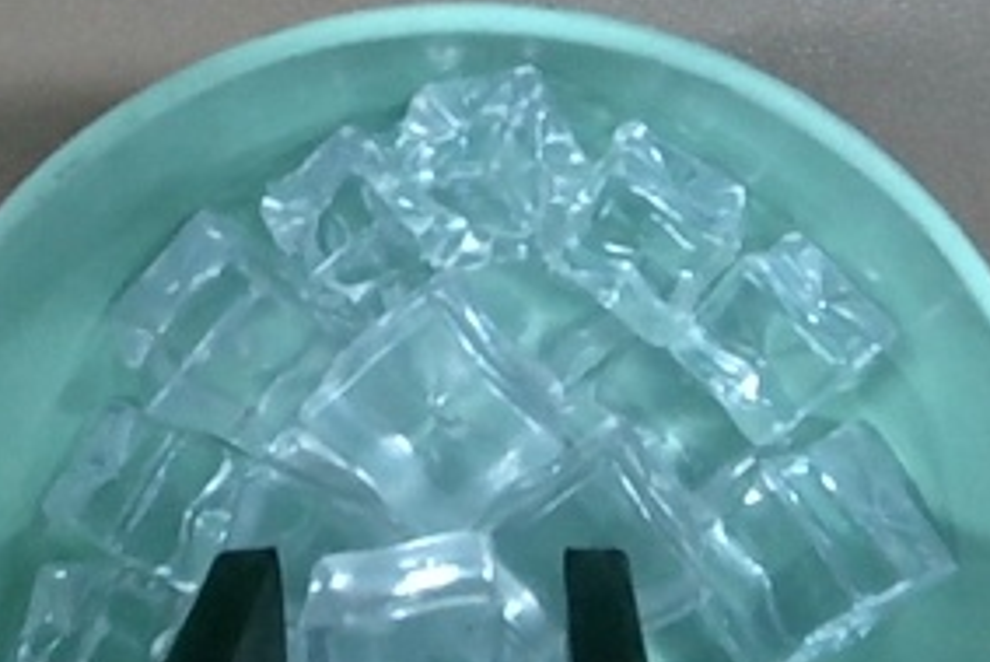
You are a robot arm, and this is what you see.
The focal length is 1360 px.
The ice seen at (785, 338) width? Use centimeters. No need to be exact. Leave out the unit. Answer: 2
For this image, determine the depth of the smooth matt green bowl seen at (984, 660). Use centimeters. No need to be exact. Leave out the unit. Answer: 15
